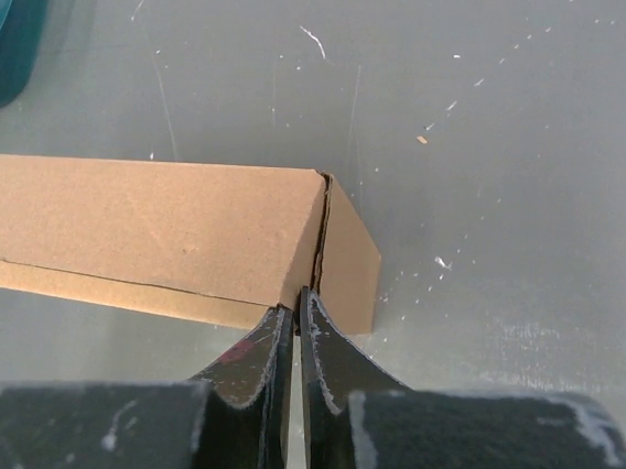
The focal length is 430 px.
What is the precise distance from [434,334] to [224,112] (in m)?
0.258

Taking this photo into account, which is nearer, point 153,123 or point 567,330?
point 567,330

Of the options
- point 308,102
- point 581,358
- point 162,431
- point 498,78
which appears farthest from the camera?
point 308,102

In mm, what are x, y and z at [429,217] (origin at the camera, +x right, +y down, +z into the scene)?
(87, -13, 326)

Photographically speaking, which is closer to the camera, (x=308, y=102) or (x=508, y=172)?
(x=508, y=172)

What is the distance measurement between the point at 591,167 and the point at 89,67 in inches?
18.21

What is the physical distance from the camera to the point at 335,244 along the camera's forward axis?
187 millimetres

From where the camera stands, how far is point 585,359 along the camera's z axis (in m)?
0.283

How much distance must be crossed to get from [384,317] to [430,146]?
5.34 inches

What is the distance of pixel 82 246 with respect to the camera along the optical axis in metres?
0.163

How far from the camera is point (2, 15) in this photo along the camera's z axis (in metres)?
0.391

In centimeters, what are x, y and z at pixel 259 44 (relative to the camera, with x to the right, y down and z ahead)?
(-4.8, -17.2, 39.1)

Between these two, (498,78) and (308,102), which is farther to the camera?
(308,102)

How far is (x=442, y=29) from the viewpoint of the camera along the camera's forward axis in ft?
1.148

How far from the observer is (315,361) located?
8.8 cm

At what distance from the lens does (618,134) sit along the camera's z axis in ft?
0.993

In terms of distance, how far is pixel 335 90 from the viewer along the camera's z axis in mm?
364

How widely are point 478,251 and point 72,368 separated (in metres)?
0.360

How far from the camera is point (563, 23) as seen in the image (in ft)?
1.072

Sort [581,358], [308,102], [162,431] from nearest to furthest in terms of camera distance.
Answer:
[162,431] < [581,358] < [308,102]

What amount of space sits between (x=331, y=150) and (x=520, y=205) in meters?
0.150

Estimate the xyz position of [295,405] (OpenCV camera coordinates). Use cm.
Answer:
(-0.4, 3.7, 9.2)

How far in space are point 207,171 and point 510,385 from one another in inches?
9.79
